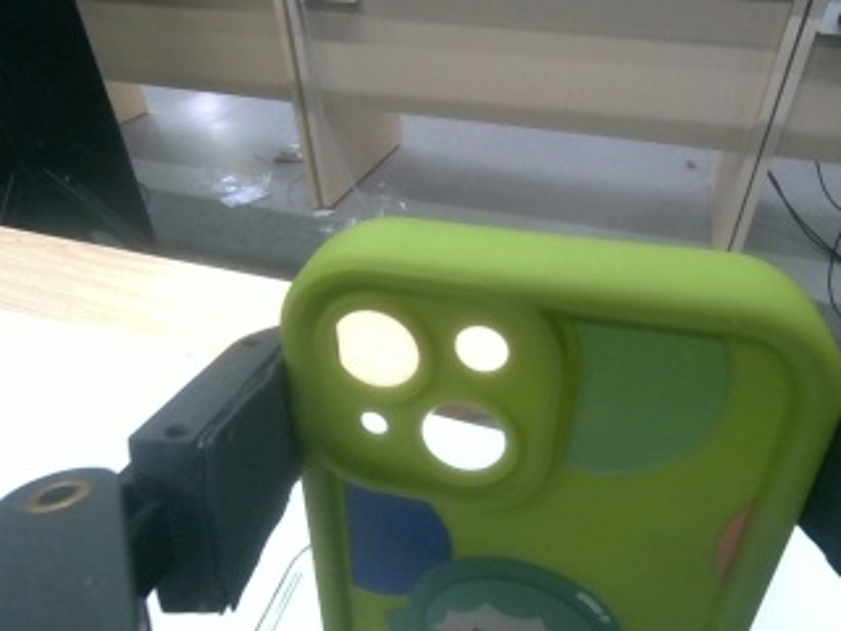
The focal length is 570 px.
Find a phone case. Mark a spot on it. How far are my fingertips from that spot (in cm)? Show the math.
Where the fingertips would meet: at (517, 360), depth ≈ 11.2 cm
Phone case: at (568, 393), depth ≈ 8.1 cm
Forward = object depth - fingertip depth = 8.1 - 11.2 = -3.1 cm
Right of the fingertips ≈ 0.5 cm
Down from the fingertips ≈ 0.2 cm
Distance = sqrt(forward^2 + right^2 + down^2) = sqrt((-3.1)^2 + 0.5^2 + 0.2^2) = 3.1 cm
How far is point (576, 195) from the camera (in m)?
1.886
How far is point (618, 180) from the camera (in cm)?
198.5
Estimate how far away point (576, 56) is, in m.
1.357
